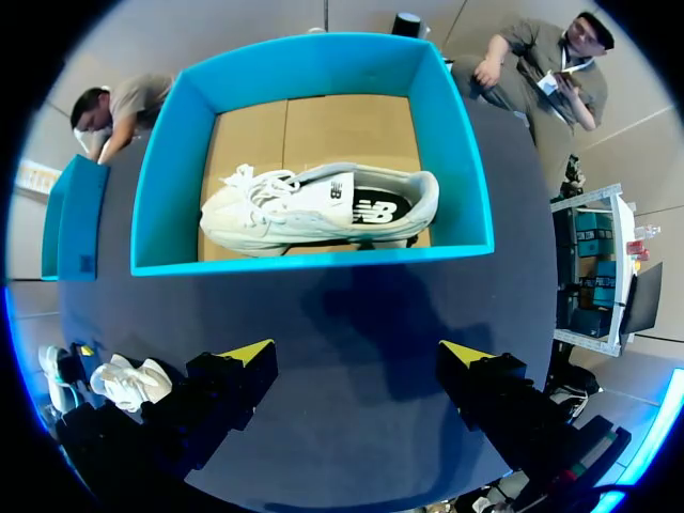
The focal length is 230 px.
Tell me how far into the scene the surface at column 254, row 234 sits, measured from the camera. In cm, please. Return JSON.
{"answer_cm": 22.6}
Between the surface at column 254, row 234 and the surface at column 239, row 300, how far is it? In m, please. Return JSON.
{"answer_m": 0.126}
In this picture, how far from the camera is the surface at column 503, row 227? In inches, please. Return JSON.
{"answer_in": 12.9}
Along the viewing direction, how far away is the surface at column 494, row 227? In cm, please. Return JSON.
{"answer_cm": 32.6}
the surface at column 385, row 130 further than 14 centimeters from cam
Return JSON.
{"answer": true}
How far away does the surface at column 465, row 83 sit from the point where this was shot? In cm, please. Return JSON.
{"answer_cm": 64.8}
